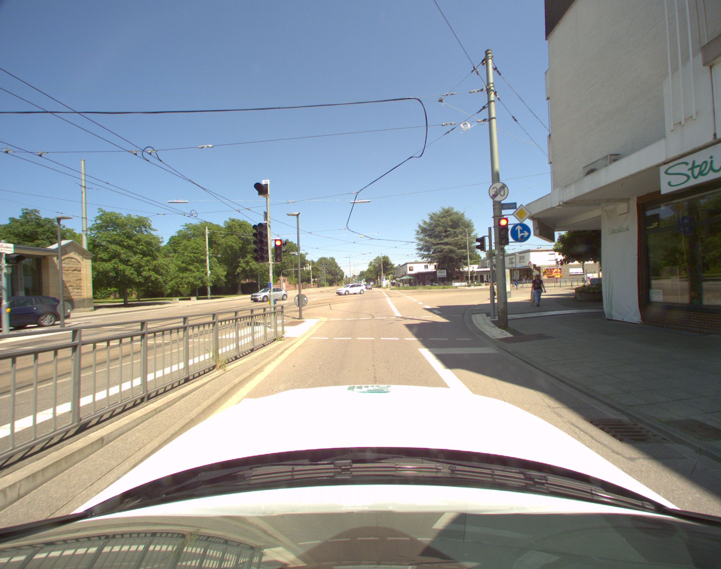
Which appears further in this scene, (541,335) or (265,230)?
(265,230)

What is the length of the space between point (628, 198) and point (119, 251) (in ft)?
112

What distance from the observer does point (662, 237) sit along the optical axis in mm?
7084

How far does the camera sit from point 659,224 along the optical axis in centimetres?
702

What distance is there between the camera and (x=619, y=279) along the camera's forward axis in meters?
7.45

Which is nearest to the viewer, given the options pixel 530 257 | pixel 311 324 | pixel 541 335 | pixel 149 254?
pixel 541 335

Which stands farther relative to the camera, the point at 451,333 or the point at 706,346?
the point at 451,333

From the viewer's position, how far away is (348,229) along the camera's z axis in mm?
20113

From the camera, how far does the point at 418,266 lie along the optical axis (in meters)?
76.6

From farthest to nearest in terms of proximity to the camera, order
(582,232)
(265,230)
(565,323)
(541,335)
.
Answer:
(582,232), (265,230), (565,323), (541,335)

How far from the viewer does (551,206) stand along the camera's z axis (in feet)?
24.7

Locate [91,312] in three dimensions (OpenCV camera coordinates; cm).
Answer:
(-2098, 228, 2068)

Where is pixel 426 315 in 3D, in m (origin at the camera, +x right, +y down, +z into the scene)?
(2.73, 1.45, 12.17)

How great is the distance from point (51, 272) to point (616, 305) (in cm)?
3119

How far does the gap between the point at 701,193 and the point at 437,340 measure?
6.55m

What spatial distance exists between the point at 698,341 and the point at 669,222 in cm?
359

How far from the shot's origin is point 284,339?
7356mm

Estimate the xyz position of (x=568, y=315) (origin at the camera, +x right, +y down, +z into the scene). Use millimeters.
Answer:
(6963, 1113, 9263)

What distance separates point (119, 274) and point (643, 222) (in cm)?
3409

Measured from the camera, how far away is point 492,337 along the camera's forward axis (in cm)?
720

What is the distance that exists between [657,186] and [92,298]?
32224mm

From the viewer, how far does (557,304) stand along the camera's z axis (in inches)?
505
